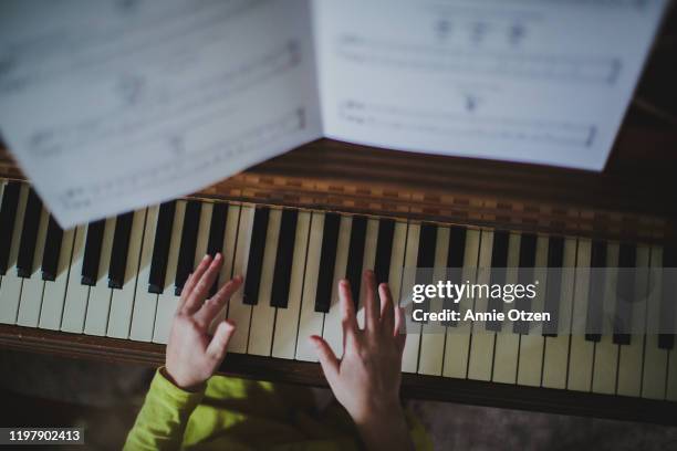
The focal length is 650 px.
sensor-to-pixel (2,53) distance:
41.8 cm
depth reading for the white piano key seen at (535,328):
61.0 cm
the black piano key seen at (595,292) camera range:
60.6 cm
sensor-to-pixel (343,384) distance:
59.0 cm
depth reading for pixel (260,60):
46.3 cm
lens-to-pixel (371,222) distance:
61.3 cm
